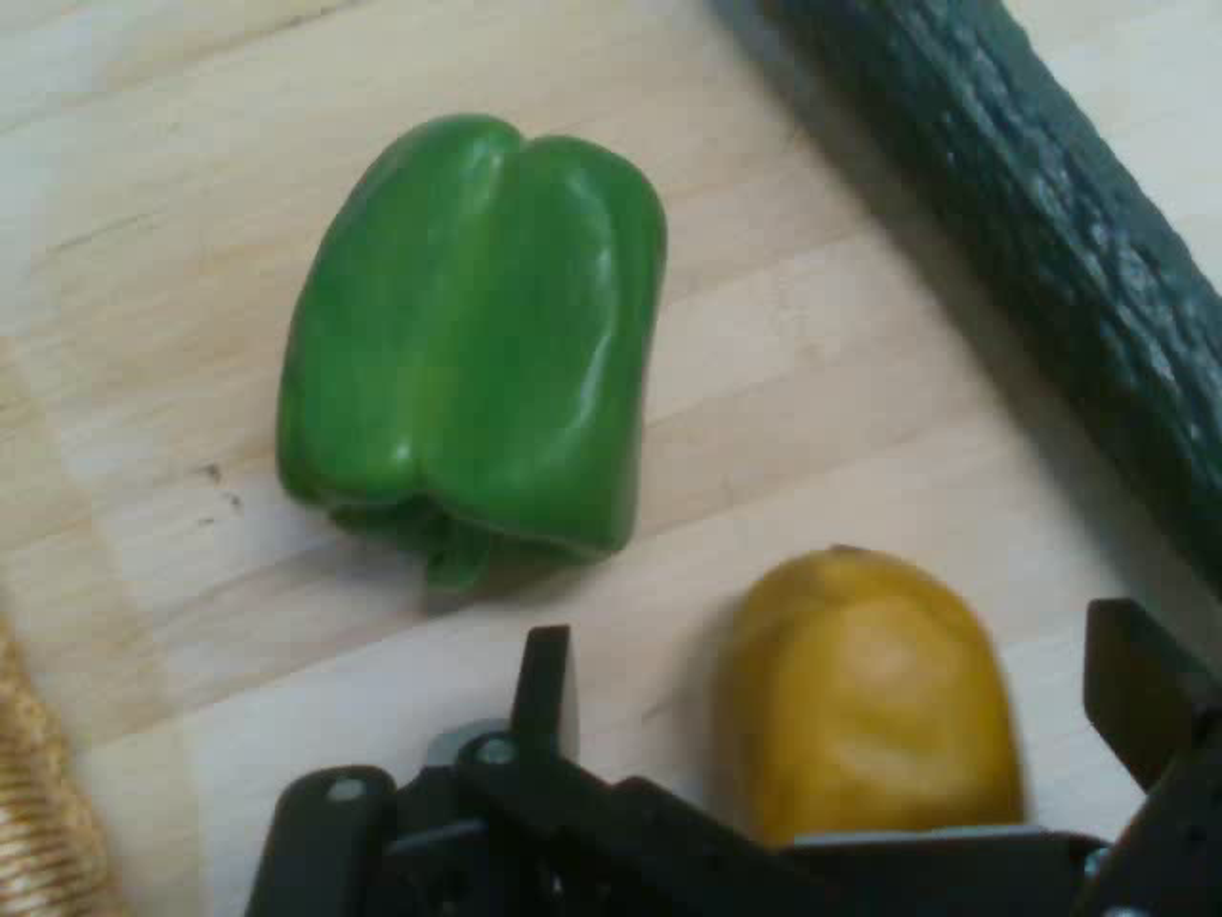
- Suppose a fan blew on the yellow fruit at x=871, y=696 from the side that faces away from the centre of the picture. Which way would it get pushed, right or left?
- left
- Which side edge of the image, left or right, would the yellow fruit at x=871, y=696 reach if pushed sideways along the longest route out?
- left
- Zoomed in at the bottom of this image and scrolling up, which of the yellow fruit at x=871, y=696 or the green pepper at x=476, y=342 comes into view first?
- the yellow fruit
